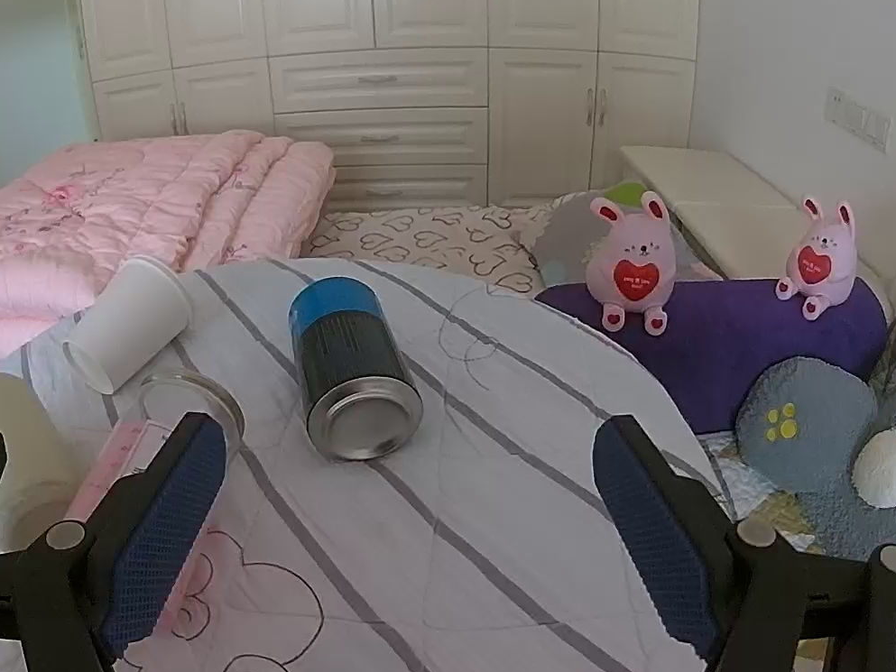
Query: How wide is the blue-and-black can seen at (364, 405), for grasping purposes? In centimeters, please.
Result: 5.8 centimeters or so.
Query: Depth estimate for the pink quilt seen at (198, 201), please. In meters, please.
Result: Its depth is about 1.149 meters.
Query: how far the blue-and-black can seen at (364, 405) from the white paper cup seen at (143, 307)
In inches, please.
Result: Somewhere around 7.6 inches.
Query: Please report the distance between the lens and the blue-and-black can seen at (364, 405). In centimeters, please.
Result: Depth: 28.6 centimeters.
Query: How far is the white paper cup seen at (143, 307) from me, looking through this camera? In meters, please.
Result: 0.371 meters, roughly.
